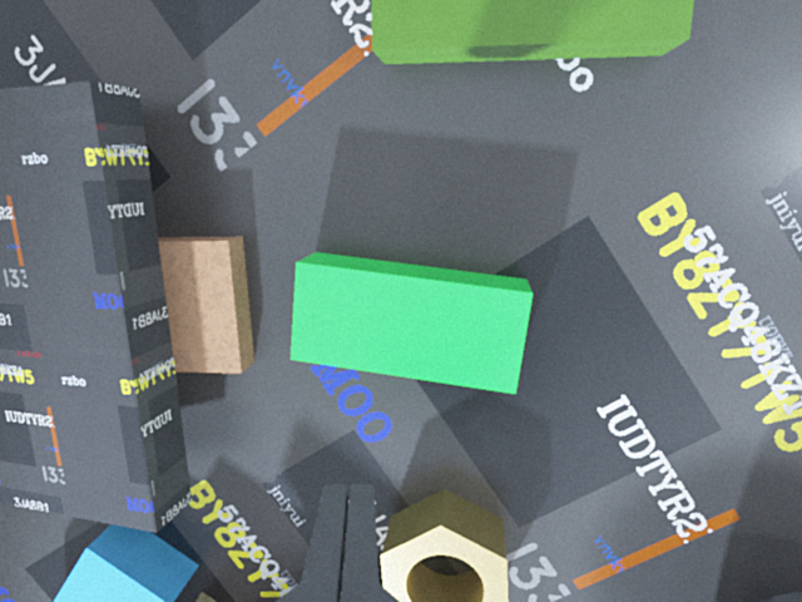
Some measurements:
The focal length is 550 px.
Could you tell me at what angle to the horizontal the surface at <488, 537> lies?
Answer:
90 degrees
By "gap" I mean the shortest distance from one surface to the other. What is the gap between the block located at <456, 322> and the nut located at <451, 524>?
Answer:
0.045 metres
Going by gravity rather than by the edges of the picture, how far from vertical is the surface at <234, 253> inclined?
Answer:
2 degrees
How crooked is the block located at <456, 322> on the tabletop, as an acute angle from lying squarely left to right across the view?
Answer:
6 degrees
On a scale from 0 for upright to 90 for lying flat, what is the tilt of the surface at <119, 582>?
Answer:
90 degrees
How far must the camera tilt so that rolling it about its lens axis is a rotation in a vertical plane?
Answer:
74 degrees
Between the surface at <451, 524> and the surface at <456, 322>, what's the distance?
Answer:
0.065 metres
